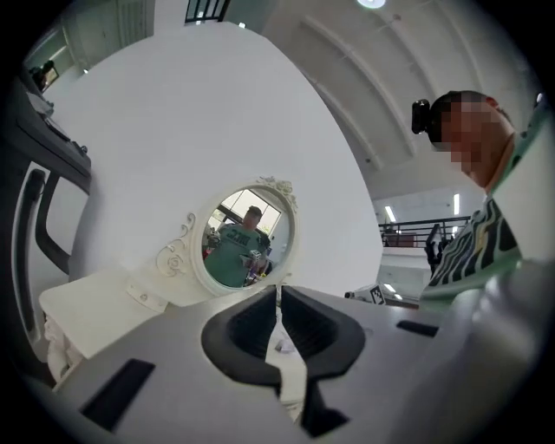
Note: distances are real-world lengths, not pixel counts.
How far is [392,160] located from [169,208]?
5756mm

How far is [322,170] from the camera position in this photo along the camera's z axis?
0.953 metres

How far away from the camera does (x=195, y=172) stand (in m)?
0.563

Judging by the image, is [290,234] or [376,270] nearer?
[290,234]

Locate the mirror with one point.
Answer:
(246, 246)

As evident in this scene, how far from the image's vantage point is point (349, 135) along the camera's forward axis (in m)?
3.732

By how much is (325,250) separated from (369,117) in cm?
480.7

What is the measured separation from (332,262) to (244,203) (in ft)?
2.437

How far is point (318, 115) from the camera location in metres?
1.073

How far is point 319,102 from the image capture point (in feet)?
3.762

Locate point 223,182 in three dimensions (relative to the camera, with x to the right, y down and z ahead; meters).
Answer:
(-0.266, -0.193, 0.619)

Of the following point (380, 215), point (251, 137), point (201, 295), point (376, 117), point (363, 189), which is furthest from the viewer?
point (380, 215)

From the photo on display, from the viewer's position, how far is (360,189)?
1.272 m

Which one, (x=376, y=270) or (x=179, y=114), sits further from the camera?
(x=376, y=270)

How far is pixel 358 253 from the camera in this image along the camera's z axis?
112.2 cm

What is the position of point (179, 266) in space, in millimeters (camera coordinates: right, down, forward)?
(-433, 204, 490)

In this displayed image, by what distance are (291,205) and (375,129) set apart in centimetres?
483.1

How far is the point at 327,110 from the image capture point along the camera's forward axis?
1.195m
